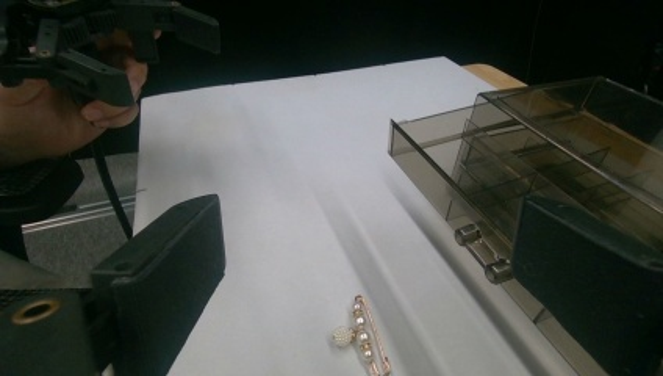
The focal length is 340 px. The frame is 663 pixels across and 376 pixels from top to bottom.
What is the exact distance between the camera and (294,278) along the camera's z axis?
256 millimetres

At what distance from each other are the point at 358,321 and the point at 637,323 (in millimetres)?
178

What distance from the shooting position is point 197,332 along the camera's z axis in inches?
8.71

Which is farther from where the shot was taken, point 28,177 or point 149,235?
point 28,177

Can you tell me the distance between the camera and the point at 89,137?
0.324 metres

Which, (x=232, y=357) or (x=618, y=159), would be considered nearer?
(x=232, y=357)

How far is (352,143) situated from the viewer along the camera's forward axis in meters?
0.397

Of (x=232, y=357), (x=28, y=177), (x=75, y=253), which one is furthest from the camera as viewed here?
(x=75, y=253)

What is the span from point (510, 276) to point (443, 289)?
0.304 ft

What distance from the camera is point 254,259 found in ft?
0.877

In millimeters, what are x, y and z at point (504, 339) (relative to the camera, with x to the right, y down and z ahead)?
(114, 100, 223)

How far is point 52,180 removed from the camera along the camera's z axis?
13.03 inches

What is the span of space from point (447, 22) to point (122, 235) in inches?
51.65

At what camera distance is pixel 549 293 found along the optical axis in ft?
0.266

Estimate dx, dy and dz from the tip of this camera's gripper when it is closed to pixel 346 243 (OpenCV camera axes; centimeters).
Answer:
(0.4, 4.0, 17.0)

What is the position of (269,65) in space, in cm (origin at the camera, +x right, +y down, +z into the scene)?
(-17.2, -34.5, 95.5)

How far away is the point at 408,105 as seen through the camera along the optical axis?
1.541ft

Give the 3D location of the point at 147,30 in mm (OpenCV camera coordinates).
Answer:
(-146, -125, 269)

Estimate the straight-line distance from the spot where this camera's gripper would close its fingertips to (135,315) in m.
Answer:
0.071

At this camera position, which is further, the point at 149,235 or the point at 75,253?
the point at 75,253

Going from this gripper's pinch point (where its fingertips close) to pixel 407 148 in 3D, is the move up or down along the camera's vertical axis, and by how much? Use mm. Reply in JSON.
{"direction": "up", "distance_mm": 34}

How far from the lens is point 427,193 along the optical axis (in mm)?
223

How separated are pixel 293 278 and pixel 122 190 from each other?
1331 millimetres

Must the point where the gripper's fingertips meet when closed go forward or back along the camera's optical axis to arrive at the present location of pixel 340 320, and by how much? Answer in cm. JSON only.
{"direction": "forward", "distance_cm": 11.8}

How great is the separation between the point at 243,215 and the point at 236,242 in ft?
0.100

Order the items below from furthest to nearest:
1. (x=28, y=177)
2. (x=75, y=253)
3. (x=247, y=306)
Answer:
(x=75, y=253), (x=28, y=177), (x=247, y=306)

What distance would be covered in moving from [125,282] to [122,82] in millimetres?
185
